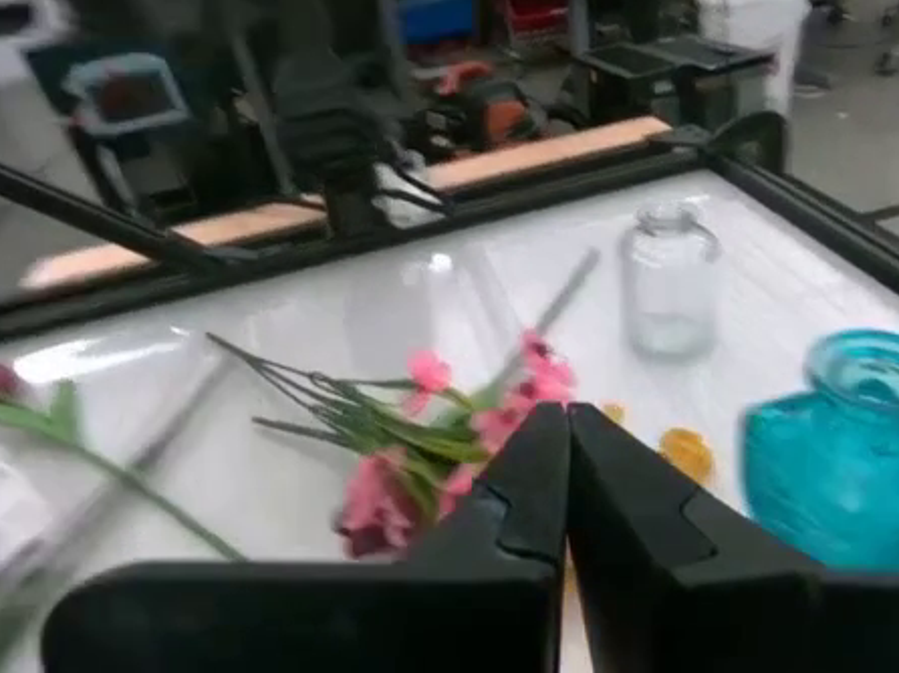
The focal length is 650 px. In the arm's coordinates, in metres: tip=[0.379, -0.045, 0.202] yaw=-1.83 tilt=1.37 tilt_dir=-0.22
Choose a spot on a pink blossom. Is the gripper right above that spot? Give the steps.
Pink blossom: pixel (379, 510)
Where the gripper would land: below the image
Gap right in the image ≈ -0.106 m
Gap up in the image ≈ 0.137 m
Image right, in the arm's axes = (cos(yaw), sin(yaw)) = (cos(-1.83), sin(-1.83)) = (-0.256, -0.967)
Image up, in the arm's axes = (-sin(yaw), cos(yaw)) = (0.967, -0.256)
Move = gap right * image right + gap up * image up = -0.106 * (-0.256, -0.967) + 0.137 * (0.967, -0.256) = (0.160, 0.067) m
Target = tip + move = (0.379, -0.045) + (0.160, 0.067) = (0.539, 0.022) m
Distance to move = sqrt(0.160^2 + 0.067^2) = 0.173 m
Lined up (within 0.02 m)? 0.173 >= 0.02, so no
